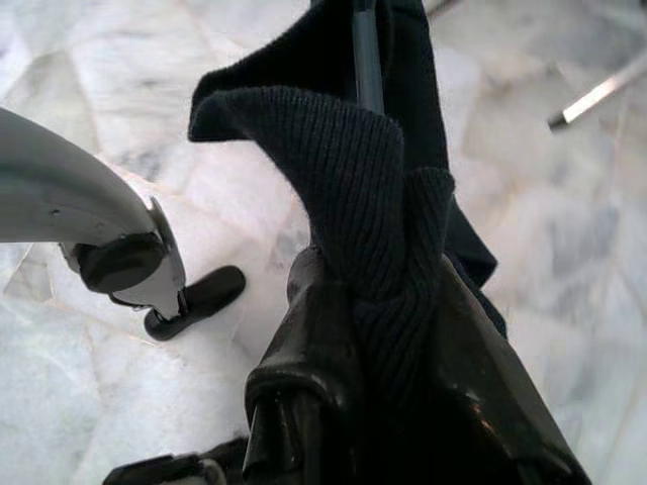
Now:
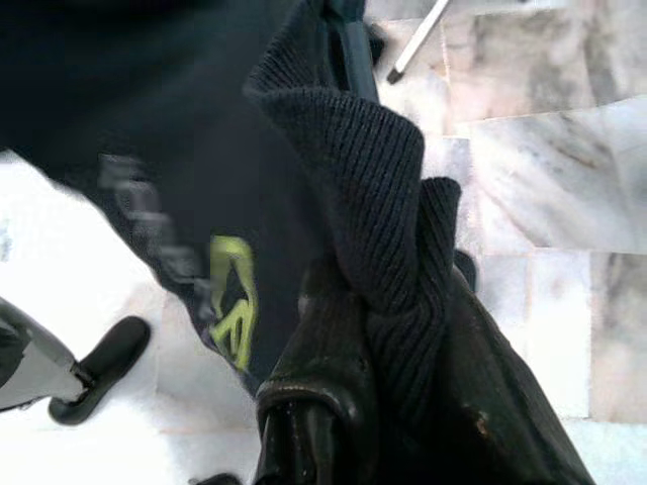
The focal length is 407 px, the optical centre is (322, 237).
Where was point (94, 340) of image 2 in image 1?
[197, 274]
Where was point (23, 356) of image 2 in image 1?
[160, 264]
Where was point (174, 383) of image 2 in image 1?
[250, 339]
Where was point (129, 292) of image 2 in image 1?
[238, 244]
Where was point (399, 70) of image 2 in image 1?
[568, 118]
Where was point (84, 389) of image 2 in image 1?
[178, 313]
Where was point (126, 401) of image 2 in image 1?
[205, 338]
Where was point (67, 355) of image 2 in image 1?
[183, 278]
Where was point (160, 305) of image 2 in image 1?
[261, 265]
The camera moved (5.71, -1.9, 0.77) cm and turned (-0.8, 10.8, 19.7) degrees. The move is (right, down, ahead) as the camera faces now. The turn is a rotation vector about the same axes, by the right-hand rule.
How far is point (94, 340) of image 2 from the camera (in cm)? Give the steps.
Match in image 1: (197, 274)
Lens distortion: small
With the camera's turn undone = (197, 274) rotated by (0.8, -10.8, -19.7) degrees = (130, 328)
Disparity in x = 130 - 94 = 36 px
Pixels from centre = 130 - 322 = -192 px
Depth = (focal length · move right - pixels from centre · move ahead) / disparity = (407 · 5.71 - (-192) · 0.77) / 36 = (2323.97 - (-147.84)) / 36 = 2471.81 / 36 = 68.7 cm
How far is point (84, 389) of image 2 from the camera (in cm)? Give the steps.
Match in image 1: (178, 313)
Lens distortion: small
With the camera's turn undone = (178, 313) rotated by (0.8, -10.8, -19.7) degrees = (124, 375)
Disparity in x = 124 - 84 = 40 px
Pixels from centre = 124 - 322 = -198 px
Depth = (focal length · move right - pixels from centre · move ahead) / disparity = (407 · 5.71 - (-198) · 0.77) / 40 = (2323.97 - (-152.46)) / 40 = 2476.43 / 40 = 61.9 cm
